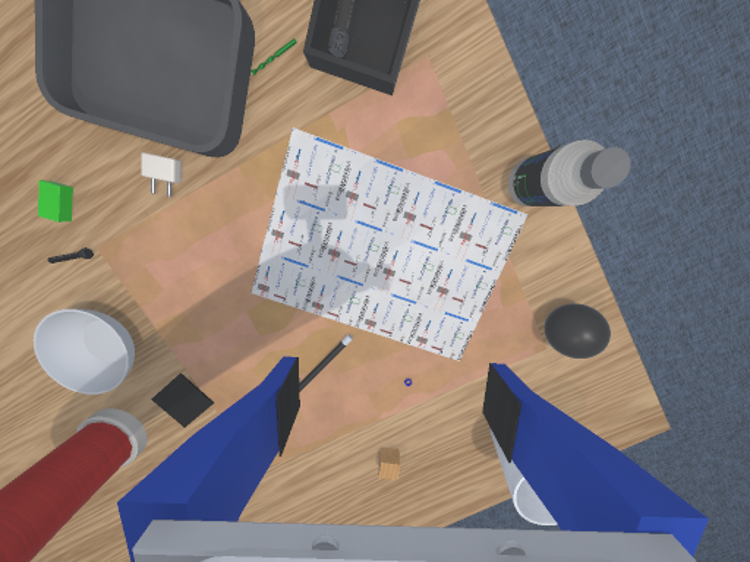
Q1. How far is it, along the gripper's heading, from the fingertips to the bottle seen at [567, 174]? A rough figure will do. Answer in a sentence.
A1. Along the gripper's pointing direction, the bottle seen at [567, 174] lies ahead of the fingertips by 16 centimetres.

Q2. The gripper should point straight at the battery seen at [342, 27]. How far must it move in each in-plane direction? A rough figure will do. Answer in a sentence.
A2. To aim the arm at the battery seen at [342, 27], jog it 4 centimetres to the left and 25 centimetres up.

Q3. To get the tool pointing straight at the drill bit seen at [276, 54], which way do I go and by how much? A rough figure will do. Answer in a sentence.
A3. To center the drill bit seen at [276, 54] on the tool axis, the gripper moves 11 centimetres to the left and 23 centimetres up.

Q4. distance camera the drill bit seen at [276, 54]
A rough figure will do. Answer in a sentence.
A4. The drill bit seen at [276, 54] appears at a camera distance of 31 centimetres.

